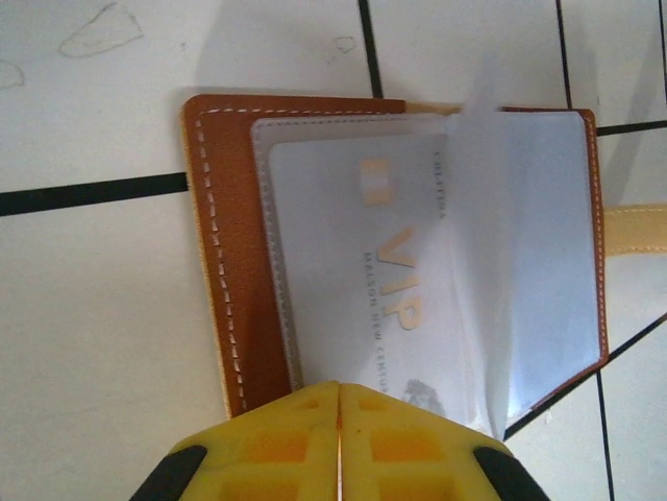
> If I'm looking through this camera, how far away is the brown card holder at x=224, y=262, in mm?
Approx. 85 mm
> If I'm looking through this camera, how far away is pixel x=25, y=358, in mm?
Approx. 71 mm
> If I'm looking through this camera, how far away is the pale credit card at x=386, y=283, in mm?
Approx. 104 mm
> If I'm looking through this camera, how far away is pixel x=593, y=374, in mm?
Approx. 177 mm
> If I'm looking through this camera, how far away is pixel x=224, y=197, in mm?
Approx. 85 mm
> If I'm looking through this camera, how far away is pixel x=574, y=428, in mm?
Approx. 169 mm
